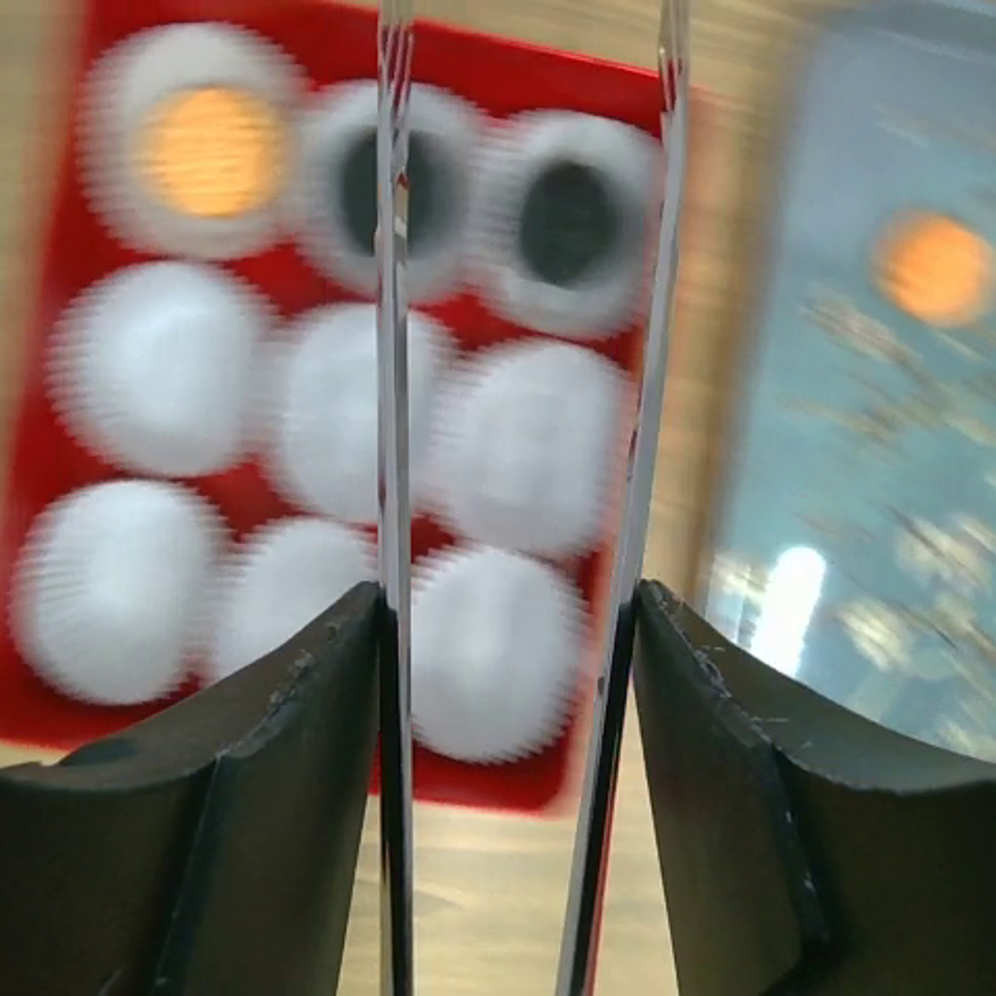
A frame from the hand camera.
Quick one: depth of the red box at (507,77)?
Approximately 0.283 metres.
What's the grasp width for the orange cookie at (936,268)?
Close to 0.054 metres.
